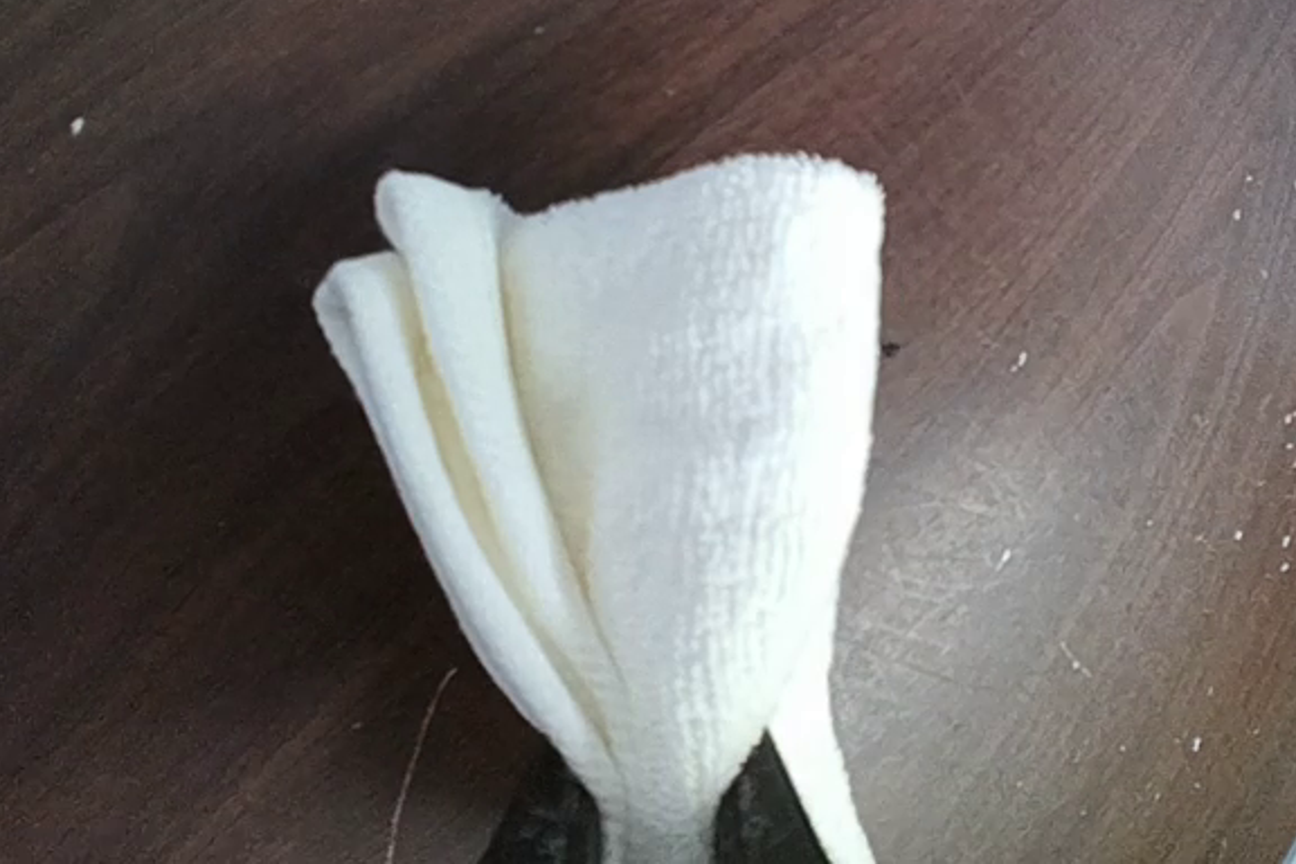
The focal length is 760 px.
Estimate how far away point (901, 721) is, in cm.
15.0
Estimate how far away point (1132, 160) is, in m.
0.19
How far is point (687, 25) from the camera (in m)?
0.15
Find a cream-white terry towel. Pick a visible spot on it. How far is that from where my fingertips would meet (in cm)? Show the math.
Where the fingertips would meet: pixel (657, 739), depth ≈ 9.3 cm
Cream-white terry towel: pixel (617, 385), depth ≈ 8.1 cm
Ahead = object depth - fingertip depth = 8.1 - 9.3 = -1.2 cm
Right of the fingertips ≈ -0.4 cm
Down from the fingertips ≈ -4.9 cm
Distance = sqrt(ahead^2 + right^2 + down^2) = sqrt((-1.2)^2 + (-0.4)^2 + (-4.9)^2) = 5.1 cm
